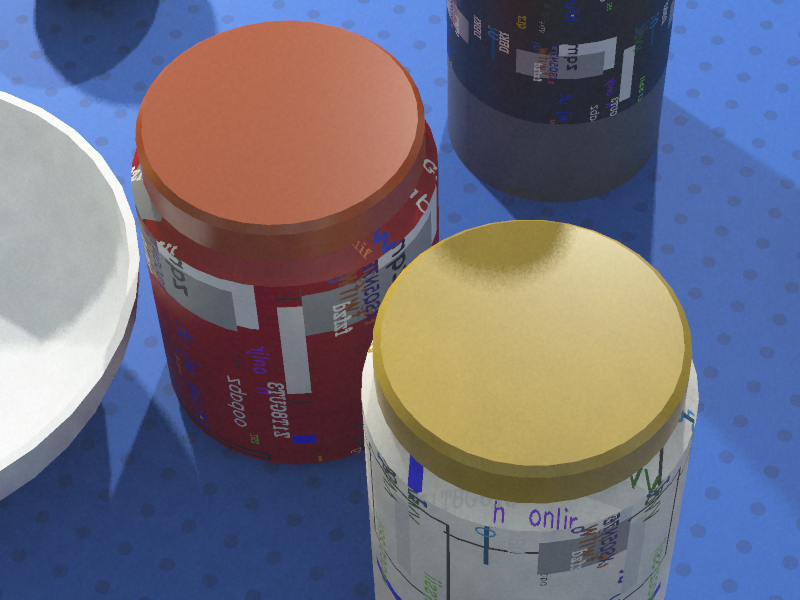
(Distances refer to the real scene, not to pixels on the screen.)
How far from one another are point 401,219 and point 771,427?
15.2 centimetres

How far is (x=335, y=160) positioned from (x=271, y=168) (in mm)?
18

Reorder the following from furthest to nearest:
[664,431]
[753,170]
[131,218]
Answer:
[753,170] → [131,218] → [664,431]

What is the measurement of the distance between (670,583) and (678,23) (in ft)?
0.781

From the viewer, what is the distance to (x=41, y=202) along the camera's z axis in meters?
0.642

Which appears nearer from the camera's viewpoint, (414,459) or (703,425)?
(414,459)

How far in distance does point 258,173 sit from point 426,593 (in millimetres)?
124

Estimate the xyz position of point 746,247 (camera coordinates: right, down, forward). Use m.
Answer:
(0.118, -0.018, 0.658)

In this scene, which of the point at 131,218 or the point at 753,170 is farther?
the point at 753,170

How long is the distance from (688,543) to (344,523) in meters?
0.105

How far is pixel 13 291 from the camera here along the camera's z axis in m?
0.644

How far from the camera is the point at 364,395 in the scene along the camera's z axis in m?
0.471

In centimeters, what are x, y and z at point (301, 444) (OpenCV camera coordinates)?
(-3.0, 4.4, 59.3)

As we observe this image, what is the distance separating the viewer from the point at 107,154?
69.1 cm

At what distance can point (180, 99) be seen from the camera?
1.793 feet

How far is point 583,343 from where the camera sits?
45.5cm

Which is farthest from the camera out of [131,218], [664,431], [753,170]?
[753,170]

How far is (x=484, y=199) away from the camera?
674mm

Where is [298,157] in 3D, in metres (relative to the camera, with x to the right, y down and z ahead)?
(-0.028, -0.039, 0.532)

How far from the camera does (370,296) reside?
54.6cm

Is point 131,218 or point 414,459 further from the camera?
point 131,218

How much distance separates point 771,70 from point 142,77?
0.758 ft

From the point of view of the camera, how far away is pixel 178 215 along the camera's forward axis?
1.730 feet
